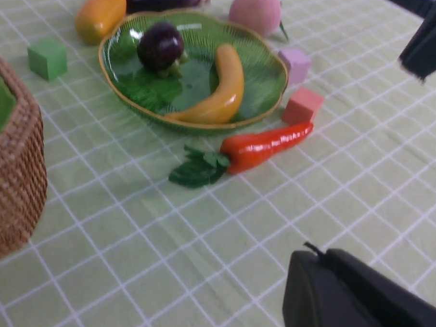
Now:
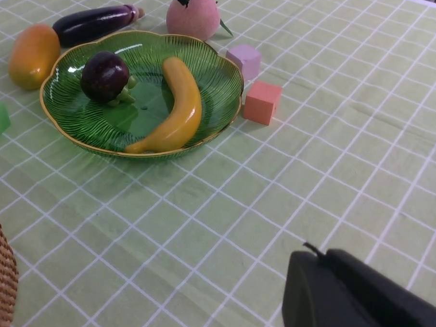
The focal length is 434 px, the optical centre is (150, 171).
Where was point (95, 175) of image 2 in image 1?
[131, 133]
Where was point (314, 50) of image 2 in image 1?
[363, 74]
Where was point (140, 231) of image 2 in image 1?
[159, 192]
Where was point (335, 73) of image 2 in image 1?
[377, 98]
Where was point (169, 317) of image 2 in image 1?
[168, 269]
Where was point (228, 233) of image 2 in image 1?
[239, 214]
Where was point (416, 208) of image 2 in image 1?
[420, 237]
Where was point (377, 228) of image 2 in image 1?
[379, 245]
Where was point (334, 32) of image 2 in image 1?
[387, 62]
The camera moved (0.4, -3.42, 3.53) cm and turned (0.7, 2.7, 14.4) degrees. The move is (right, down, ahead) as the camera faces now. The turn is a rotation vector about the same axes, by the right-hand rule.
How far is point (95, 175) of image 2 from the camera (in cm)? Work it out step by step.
Match in image 1: (131, 133)
Lens distortion: small
Without the rotation = (131, 133) rotated by (-0.7, -2.7, -14.4) degrees = (102, 147)
Parallax in y = 147 - 175 = -28 px
Pixels from centre = 147 - 171 = -24 px
Depth = (focal length * move down - pixels from centre * move ahead) / parallax = (434 * (-3.42) - (-24) * 3.53) / (-28) = (-1484.28 - (-84.72)) / (-28) = -1399.56 / (-28) = 50.0 cm
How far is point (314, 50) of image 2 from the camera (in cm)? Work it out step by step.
Match in image 1: (363, 74)
Lens distortion: small
Without the rotation = (363, 74) rotated by (-0.7, -2.7, -14.4) degrees = (309, 35)
Parallax in y = 35 - 50 = -15 px
Pixels from centre = 35 - 171 = -136 px
Depth = (focal length * move down - pixels from centre * move ahead) / parallax = (434 * (-3.42) - (-136) * 3.53) / (-15) = (-1484.28 - (-480.08)) / (-15) = -1004.2 / (-15) = 66.9 cm
